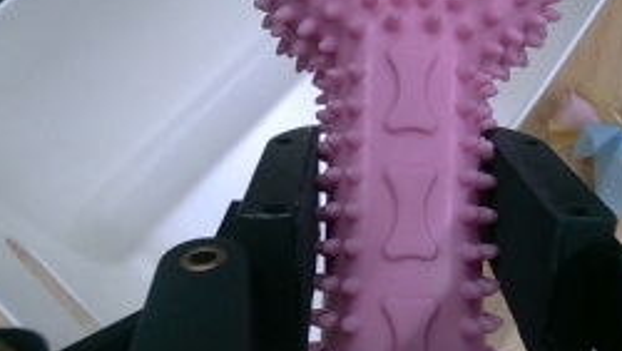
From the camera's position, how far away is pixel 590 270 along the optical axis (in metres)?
0.073

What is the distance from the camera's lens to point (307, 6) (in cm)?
9.4

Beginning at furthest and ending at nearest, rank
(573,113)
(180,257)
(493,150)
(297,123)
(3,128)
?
(297,123) → (573,113) → (3,128) → (493,150) → (180,257)

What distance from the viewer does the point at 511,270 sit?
86mm

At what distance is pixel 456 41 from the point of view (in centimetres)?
9.1

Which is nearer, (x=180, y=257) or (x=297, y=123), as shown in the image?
(x=180, y=257)

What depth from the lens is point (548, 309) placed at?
76 millimetres

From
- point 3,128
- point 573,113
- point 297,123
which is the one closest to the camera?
point 3,128

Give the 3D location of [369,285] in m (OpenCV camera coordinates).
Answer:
(0.009, 0.017, 0.084)

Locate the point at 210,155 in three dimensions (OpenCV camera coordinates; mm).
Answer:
(-61, -13, 339)

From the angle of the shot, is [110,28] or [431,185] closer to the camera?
[431,185]

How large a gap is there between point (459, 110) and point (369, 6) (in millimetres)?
24

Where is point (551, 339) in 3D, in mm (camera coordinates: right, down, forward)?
(35, 24, 77)

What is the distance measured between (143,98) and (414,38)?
0.247m

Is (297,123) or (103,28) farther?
(297,123)

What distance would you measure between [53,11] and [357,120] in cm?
19.3

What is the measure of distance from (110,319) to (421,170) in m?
0.195

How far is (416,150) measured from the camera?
0.088 metres

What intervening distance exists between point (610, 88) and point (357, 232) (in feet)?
1.084

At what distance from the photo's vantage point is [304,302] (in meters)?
0.081

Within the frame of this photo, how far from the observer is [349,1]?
0.091m

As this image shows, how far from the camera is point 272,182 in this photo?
3.29 inches
